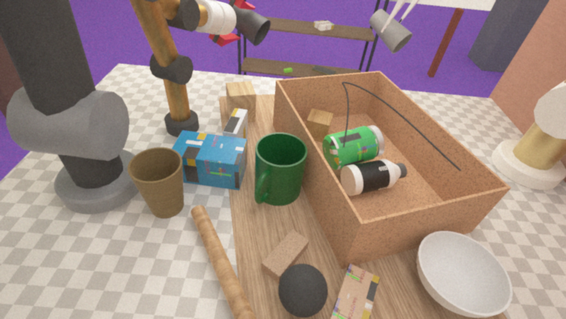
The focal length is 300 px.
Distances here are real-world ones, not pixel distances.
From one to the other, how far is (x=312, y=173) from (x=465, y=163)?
0.876 feet

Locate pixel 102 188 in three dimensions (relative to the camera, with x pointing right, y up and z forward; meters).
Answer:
(-0.302, -0.049, 0.499)

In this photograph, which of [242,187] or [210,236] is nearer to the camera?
[210,236]

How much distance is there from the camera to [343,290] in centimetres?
41.6

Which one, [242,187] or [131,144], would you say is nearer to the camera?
[242,187]

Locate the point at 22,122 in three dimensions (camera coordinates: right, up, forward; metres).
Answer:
(-0.351, 0.050, 0.403)

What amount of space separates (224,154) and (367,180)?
26.1 cm

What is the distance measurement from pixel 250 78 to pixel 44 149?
56.5cm

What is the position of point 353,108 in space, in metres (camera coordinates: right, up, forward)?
(0.180, 0.130, 0.762)

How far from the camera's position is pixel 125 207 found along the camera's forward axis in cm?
51.8

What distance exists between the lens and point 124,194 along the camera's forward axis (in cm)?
50.8

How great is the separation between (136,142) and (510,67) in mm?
1003

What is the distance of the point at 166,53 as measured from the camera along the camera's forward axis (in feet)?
1.756

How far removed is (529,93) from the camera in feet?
2.535

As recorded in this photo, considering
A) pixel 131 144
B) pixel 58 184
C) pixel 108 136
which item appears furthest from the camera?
pixel 131 144

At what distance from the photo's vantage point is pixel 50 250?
0.450m

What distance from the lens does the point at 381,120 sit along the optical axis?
72.8cm

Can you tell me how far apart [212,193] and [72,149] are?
0.227 m

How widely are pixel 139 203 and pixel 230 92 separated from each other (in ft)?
0.992

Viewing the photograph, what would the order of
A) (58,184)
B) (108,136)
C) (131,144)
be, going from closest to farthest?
(108,136) → (58,184) → (131,144)

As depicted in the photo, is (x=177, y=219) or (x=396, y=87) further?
(x=396, y=87)

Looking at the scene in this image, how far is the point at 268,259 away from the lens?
0.443 m

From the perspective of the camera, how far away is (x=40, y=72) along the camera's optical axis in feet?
1.206
